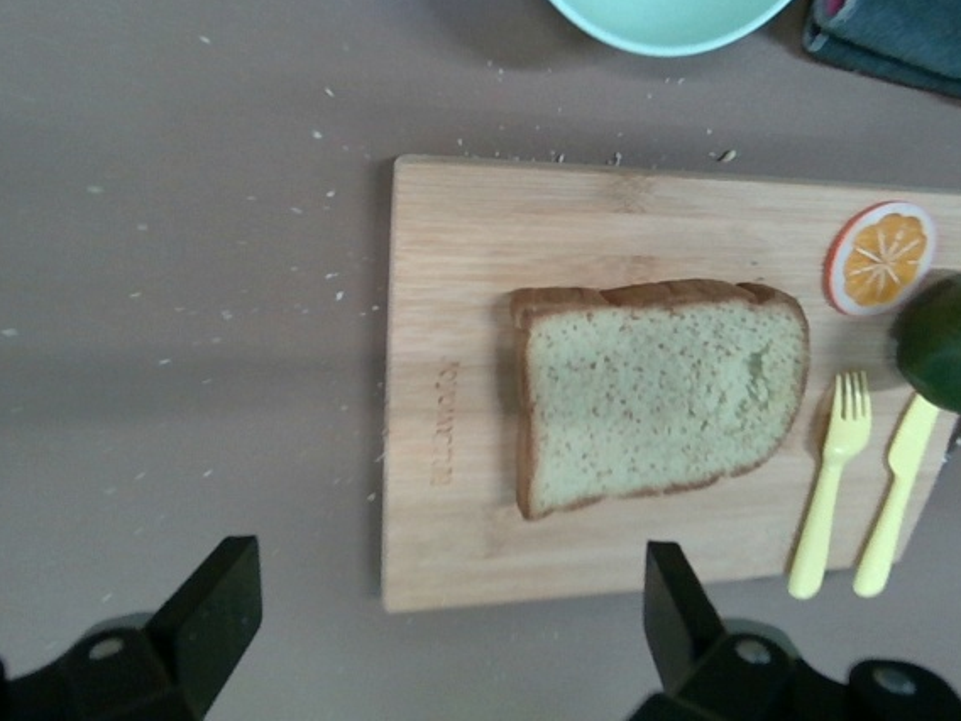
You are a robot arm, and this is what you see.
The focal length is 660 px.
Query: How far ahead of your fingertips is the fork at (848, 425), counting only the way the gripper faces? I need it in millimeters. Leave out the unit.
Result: 177
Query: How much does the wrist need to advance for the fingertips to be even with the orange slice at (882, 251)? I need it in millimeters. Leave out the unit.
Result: 154
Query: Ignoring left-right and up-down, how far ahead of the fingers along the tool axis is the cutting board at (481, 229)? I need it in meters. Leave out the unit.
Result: 0.118
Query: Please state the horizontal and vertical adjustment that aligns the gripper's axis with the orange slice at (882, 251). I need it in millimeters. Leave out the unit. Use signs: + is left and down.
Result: -194, -74
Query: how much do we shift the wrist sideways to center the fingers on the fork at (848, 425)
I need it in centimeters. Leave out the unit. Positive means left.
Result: -19.6
